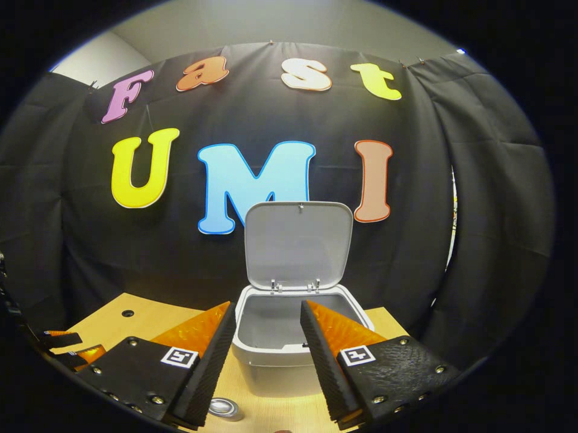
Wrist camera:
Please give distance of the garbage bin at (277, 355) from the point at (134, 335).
About 523 mm apart.
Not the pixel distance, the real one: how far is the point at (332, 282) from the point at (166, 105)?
Roughly 789 mm.
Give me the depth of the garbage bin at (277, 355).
The garbage bin at (277, 355) sits about 179 mm away.
